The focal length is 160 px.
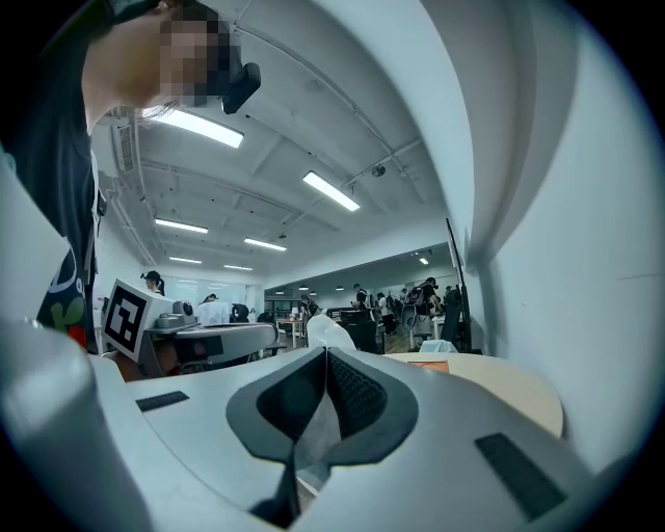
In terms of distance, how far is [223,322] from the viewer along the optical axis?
1341 millimetres

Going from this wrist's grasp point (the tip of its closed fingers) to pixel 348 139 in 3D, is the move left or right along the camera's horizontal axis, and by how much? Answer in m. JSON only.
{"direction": "right", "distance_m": 0.266}

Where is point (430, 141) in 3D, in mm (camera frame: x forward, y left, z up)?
(1040, -905, 1140)

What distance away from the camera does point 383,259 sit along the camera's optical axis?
12.015ft

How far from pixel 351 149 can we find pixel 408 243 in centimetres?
224.4

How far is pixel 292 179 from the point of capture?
268.5 centimetres

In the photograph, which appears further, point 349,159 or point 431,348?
point 349,159

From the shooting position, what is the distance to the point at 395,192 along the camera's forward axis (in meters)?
2.96

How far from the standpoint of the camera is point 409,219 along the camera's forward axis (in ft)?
10.65

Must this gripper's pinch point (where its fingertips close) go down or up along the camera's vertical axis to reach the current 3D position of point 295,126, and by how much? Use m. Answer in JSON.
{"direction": "up", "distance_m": 1.869}

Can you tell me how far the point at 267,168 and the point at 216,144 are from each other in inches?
36.48

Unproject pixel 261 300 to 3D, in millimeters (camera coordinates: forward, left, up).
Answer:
(5313, 2480, -1181)

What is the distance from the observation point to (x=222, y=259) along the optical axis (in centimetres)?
524.2

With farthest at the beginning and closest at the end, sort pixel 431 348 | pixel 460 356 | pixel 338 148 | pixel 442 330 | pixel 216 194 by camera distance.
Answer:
pixel 216 194 > pixel 338 148 > pixel 442 330 > pixel 431 348 > pixel 460 356

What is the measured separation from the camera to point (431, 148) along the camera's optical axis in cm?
117.4

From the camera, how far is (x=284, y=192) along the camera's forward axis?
3034 mm

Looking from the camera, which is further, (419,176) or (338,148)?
(419,176)

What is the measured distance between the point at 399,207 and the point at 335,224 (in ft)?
5.87

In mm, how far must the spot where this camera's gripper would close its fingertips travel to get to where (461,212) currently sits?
1500

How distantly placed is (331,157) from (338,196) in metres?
0.63

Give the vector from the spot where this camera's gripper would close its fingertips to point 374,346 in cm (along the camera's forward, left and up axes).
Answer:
(168.4, -55.7, -92.3)

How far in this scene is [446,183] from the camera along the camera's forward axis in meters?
1.34

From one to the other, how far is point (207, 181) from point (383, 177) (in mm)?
3270

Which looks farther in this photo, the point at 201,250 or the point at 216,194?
the point at 201,250

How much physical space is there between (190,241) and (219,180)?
4042 millimetres

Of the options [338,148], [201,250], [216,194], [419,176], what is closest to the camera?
[338,148]

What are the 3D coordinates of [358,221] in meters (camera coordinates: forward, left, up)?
(4.177, -0.790, 1.273)
